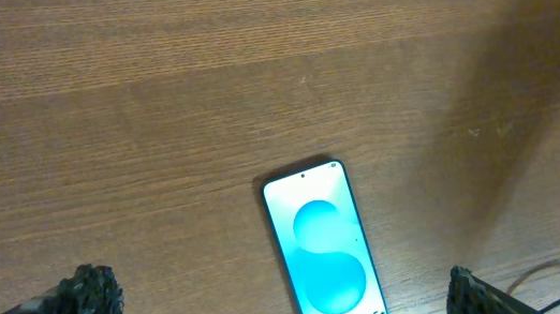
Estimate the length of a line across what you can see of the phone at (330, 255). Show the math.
Actual size ≈ 7.2 cm
Opposite edges: (288, 270), (367, 244)
Apparent size = √((367 - 288)² + (270 - 244)²) = 83 px
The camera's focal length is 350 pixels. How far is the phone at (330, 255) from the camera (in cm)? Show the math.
Distance from the camera = focal length · actual size / apparent size = 350 · 7.2 / 83 = 30.4 cm
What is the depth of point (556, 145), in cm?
37.1
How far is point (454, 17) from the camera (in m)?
0.344
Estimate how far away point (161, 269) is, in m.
0.274
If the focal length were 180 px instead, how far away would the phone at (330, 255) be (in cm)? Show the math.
Distance from the camera = focal length · actual size / apparent size = 180 · 7.2 / 83 = 15.6 cm
